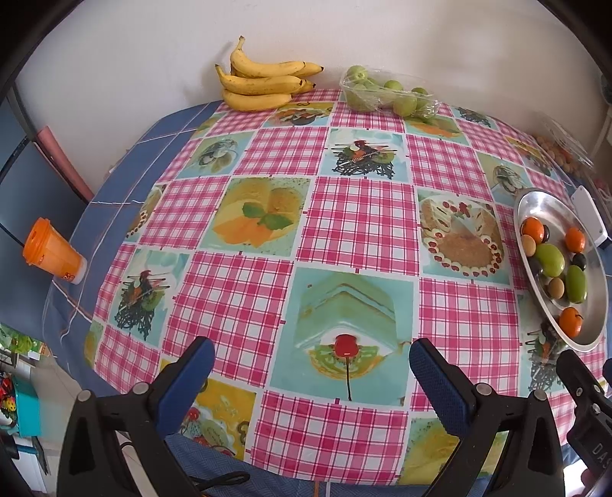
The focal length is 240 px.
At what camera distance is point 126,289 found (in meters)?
0.25

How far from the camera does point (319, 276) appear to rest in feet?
0.74

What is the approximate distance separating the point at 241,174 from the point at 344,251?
19.3 centimetres

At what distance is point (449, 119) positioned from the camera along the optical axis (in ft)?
1.12

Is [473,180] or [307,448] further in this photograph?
[473,180]

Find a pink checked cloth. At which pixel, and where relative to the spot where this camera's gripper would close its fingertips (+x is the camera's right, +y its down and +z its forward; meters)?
(344, 213), offset (0.039, -0.097, 0.126)

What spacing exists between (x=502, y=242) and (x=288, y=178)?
11.31 inches

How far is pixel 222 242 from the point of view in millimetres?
260

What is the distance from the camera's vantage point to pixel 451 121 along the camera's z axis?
0.34 meters

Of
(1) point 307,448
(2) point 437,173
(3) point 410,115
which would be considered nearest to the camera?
(1) point 307,448

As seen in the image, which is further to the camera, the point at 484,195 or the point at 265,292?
the point at 484,195

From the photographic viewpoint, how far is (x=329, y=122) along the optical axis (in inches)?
13.58

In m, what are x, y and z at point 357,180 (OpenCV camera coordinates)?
(0.060, -0.112, 0.277)

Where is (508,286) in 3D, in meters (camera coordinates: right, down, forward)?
(0.221, 0.020, 0.193)

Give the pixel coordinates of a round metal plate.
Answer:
(535, 203)

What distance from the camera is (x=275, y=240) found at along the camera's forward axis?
252mm

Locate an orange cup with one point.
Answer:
[51, 252]

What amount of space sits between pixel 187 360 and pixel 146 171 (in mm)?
483

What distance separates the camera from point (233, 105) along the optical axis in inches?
15.77

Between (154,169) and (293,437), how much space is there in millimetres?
508
